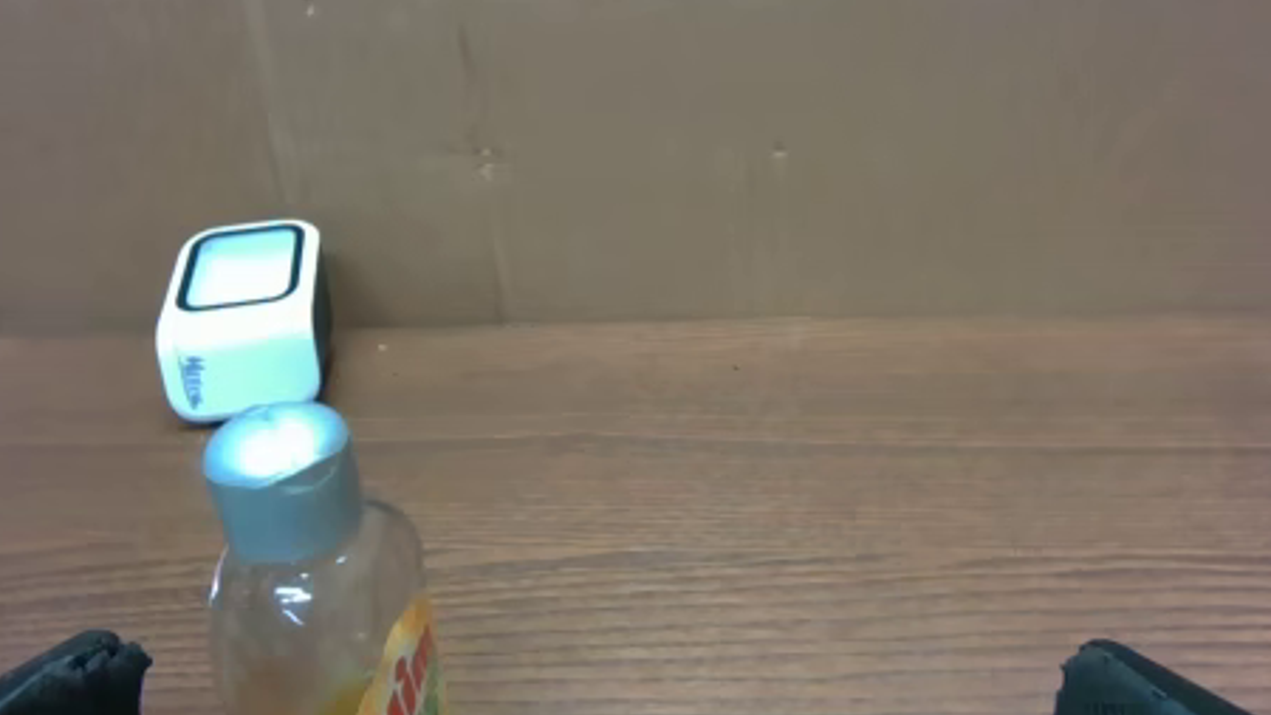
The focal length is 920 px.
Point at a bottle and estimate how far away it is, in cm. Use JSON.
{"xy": [320, 603], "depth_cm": 20.1}
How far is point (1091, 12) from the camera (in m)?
0.529
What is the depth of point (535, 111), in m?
0.594
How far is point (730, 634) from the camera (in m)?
0.362
